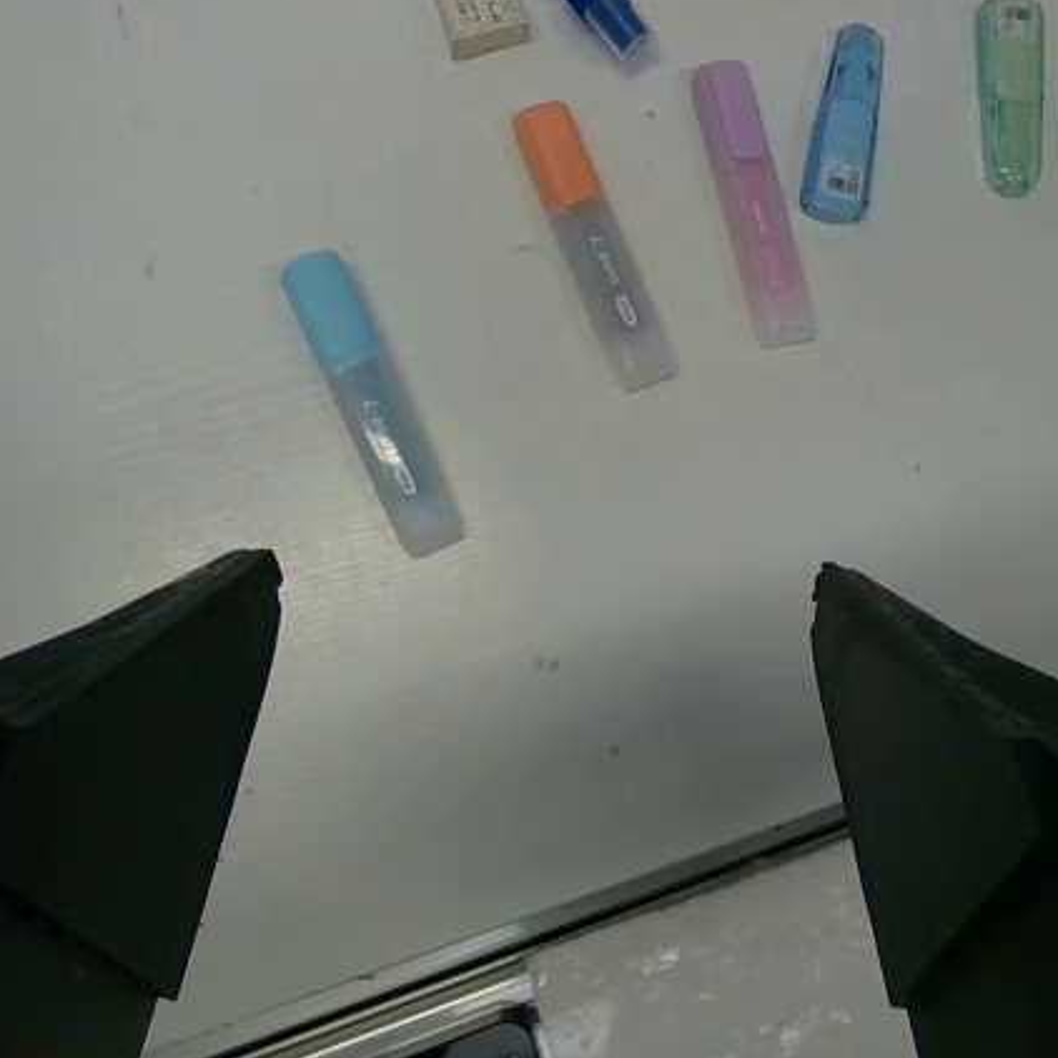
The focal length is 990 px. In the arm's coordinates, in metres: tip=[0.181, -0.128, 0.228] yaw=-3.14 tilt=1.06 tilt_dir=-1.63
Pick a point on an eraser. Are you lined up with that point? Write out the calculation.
Eraser: at (482, 11)
Where the gripper would land if it went straight down: (498, 614)
Offset right in the image: about -0.013 m
Offset up in the image: about 0.231 m
Image right, in the arm's axes = (cos(yaw), sin(yaw)) = (cos(-3.14), sin(-3.14)) = (-1.000, -0.002)
Image up, in the arm's axes = (-sin(yaw), cos(yaw)) = (0.002, -1.000)
Move = offset right * image right + offset up * image up = -0.013 * (-1.000, -0.002) + 0.231 * (0.002, -1.000) = (0.013, -0.231) m
Target = tip + move = (0.181, -0.128) + (0.013, -0.231) = (0.194, -0.359) m
Length of the move = sqrt(0.013^2 + (-0.231)^2) = 0.231 m
Lined up (within 0.02 m)? 0.231 >= 0.02, so no
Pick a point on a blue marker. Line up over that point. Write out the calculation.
Blue marker: at (324, 297)
Where the gripper would land if it went straight down: (498, 614)
Offset right in the image: about -0.067 m
Offset up in the image: about 0.113 m
Image right, in the arm's axes = (cos(yaw), sin(yaw)) = (cos(-3.14), sin(-3.14)) = (-1.000, -0.002)
Image up, in the arm's axes = (-sin(yaw), cos(yaw)) = (0.002, -1.000)
Move = offset right * image right + offset up * image up = -0.067 * (-1.000, -0.002) + 0.113 * (0.002, -1.000) = (0.067, -0.113) m
Target = tip + move = (0.181, -0.128) + (0.067, -0.113) = (0.248, -0.241) m
Length of the move = sqrt(0.067^2 + (-0.113)^2) = 0.131 m
Lined up already (within 0.02 m)? 0.131 >= 0.02, so no
